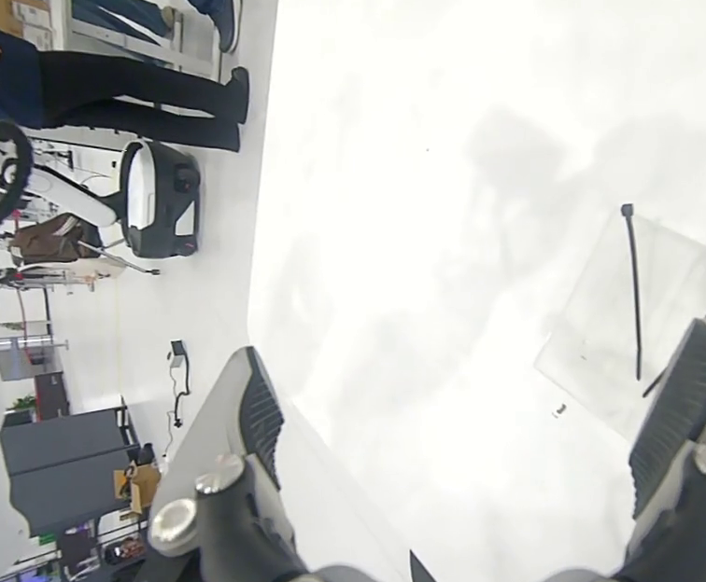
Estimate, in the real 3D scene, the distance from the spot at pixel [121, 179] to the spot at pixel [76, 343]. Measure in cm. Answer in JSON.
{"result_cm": 349}

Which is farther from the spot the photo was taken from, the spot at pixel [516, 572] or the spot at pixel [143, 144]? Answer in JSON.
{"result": "spot at pixel [143, 144]"}

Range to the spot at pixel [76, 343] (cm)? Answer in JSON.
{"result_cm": 593}

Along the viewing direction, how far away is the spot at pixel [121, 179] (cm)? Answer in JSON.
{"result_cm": 321}

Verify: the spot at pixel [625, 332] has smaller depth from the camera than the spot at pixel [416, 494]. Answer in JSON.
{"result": true}

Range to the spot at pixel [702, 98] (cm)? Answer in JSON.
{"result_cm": 17}

